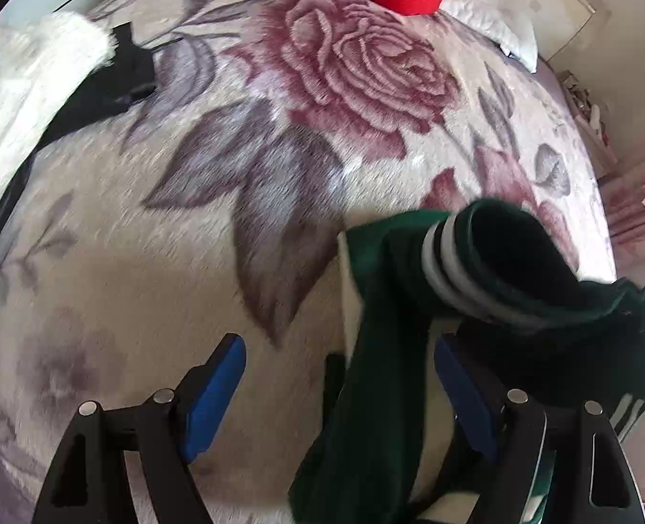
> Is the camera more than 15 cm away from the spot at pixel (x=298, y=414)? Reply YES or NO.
YES
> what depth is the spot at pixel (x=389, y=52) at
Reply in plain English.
I'd say 42.4 cm.
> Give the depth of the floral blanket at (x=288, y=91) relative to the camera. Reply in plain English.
That's 32.7 cm.
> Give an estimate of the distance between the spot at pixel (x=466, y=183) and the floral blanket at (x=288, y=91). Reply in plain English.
Roughly 27.3 cm.
